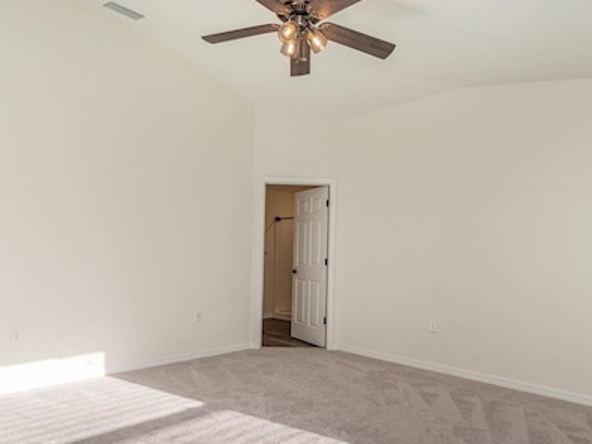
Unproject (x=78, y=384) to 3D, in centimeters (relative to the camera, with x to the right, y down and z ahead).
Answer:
(-187, 142, 393)

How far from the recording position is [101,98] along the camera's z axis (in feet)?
14.2

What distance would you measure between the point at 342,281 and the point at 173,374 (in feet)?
7.24

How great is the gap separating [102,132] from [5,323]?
1.83 m

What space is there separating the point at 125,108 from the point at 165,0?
45.9 inches

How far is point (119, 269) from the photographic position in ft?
14.5

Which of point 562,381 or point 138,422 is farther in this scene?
point 562,381

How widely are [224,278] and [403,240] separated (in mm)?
2091

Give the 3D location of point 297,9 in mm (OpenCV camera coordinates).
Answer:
(17, -1254, 2756)

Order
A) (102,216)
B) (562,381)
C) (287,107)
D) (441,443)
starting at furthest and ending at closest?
(287,107)
(102,216)
(562,381)
(441,443)

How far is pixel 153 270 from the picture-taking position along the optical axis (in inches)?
183

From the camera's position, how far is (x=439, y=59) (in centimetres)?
382

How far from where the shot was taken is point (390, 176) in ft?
16.7

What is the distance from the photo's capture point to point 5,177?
3.77m

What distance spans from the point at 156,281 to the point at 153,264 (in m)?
0.17

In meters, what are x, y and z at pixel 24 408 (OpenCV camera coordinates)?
(-1.98, 1.38, 3.35)

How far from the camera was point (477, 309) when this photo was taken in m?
4.24

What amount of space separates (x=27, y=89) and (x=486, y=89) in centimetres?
407

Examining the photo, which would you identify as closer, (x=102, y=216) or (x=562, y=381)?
(x=562, y=381)

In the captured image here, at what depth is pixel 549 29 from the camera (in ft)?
9.98

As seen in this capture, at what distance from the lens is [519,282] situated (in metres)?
3.98

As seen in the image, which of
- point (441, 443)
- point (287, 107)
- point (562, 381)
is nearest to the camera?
point (441, 443)

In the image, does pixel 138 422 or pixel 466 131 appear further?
pixel 466 131
